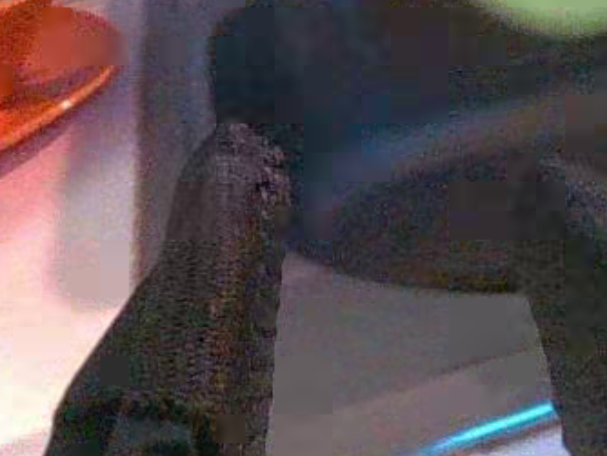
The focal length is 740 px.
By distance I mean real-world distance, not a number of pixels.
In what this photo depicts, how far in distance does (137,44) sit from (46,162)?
0.382 ft

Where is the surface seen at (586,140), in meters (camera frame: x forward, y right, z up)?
(0.523, 0.207, 0.063)

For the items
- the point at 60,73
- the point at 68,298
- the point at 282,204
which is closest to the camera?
the point at 282,204

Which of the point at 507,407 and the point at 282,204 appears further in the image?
the point at 507,407

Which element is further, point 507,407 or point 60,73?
point 60,73

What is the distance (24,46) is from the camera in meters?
0.345

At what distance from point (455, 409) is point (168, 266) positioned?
121 mm

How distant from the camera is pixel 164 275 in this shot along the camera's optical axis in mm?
73

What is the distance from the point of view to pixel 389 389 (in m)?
0.186

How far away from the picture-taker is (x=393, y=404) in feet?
0.598

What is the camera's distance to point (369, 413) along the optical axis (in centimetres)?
18.2

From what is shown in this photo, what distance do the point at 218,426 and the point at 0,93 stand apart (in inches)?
12.88

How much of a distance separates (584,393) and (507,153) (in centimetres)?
47.1

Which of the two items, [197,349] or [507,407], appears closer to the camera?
[197,349]

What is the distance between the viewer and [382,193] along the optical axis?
20.26 inches

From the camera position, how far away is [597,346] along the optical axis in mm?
77

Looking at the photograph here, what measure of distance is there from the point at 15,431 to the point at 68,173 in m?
0.137

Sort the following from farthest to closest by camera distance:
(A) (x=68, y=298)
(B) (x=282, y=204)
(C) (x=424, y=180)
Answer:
(C) (x=424, y=180), (A) (x=68, y=298), (B) (x=282, y=204)

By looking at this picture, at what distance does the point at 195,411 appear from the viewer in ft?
0.200

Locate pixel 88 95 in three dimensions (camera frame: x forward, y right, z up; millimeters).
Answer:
(349, -103, 63)

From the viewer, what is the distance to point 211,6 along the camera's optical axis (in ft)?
1.433

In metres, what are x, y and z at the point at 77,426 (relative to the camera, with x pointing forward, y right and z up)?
(0.064, -0.019, -0.016)

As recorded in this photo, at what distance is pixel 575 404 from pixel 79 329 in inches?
6.90
